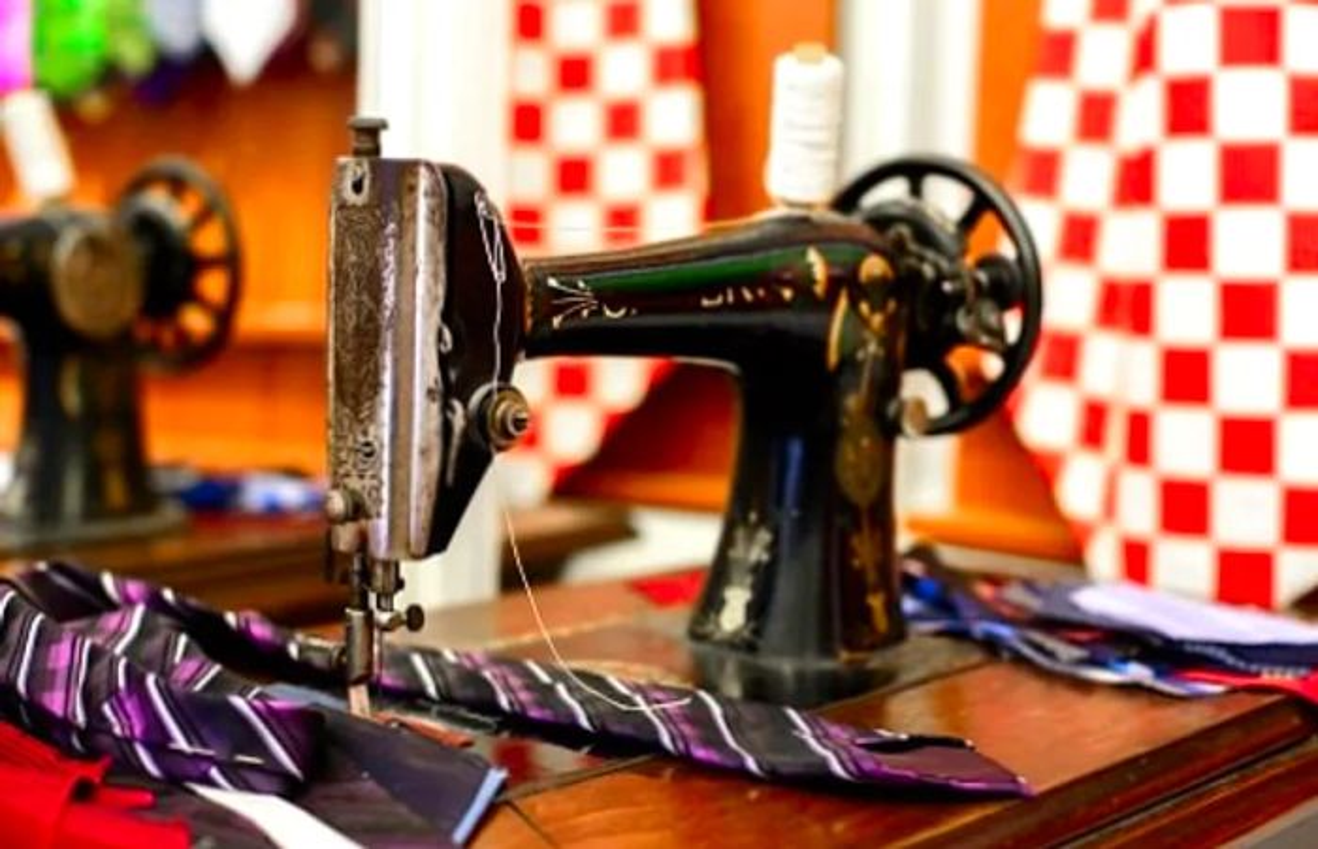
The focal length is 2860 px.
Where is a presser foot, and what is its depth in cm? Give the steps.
Position in the image: (371, 625)
Edges: (354, 714), (383, 561)
Span in pixels = √((383 − 354)² + (714 − 561)²) = 156 px
Actual span ≈ 6.0 cm
Depth = focal length × actual span ÷ span in pixels = 2860 × 6.0 ÷ 156 = 110.0 cm
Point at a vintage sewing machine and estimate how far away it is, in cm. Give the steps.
Position in the image: (690, 305)
Edges: (334, 368), (1000, 401)
Span in pixels = √((1000 − 334)² + (401 − 368)²) = 667 px
Actual span ≈ 30.1 cm
Depth = focal length × actual span ÷ span in pixels = 2860 × 30.1 ÷ 667 = 129.1 cm
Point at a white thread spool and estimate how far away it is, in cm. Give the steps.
Position in the image: (804, 127)
Edges: (799, 204), (810, 44)
Span in pixels = √((810 − 799)² + (204 − 44)²) = 160 px
Actual span ≈ 7.5 cm
Depth = focal length × actual span ÷ span in pixels = 2860 × 7.5 ÷ 160 = 134.1 cm
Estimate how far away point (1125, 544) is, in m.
1.595
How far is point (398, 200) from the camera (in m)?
1.099
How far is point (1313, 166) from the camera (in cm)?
153.4
